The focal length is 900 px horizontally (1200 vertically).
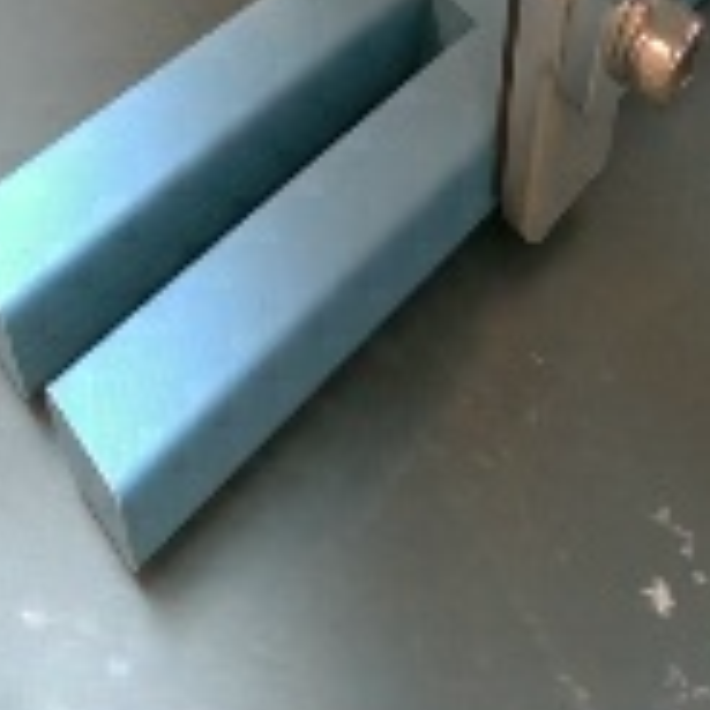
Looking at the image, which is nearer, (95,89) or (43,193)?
(43,193)

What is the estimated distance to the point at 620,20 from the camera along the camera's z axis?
10.8cm

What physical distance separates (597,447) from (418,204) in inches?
1.41

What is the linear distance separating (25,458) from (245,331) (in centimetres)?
3.4

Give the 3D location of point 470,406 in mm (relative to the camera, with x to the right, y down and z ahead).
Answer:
(16, 5, 128)

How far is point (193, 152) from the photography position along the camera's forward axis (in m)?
0.121

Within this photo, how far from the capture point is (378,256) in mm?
118

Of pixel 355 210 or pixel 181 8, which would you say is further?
pixel 181 8

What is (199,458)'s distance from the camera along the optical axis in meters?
0.110

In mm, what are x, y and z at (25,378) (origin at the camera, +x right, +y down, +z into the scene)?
(-42, 2, 119)

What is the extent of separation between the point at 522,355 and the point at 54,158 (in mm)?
68

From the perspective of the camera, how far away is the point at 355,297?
0.118 meters

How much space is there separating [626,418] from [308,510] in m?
0.046

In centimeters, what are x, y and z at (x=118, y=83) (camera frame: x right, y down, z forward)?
(-3.9, -3.4, 15.0)

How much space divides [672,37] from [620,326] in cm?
3.9

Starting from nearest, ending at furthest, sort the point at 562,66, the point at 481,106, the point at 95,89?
the point at 562,66 < the point at 481,106 < the point at 95,89

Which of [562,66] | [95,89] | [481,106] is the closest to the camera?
[562,66]

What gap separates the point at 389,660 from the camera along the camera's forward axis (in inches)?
4.43

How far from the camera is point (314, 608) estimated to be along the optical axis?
0.377ft

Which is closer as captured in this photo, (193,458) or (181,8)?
(193,458)

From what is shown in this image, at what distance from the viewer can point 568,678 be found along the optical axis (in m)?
0.113

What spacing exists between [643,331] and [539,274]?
0.017 metres

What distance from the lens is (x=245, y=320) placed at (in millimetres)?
111
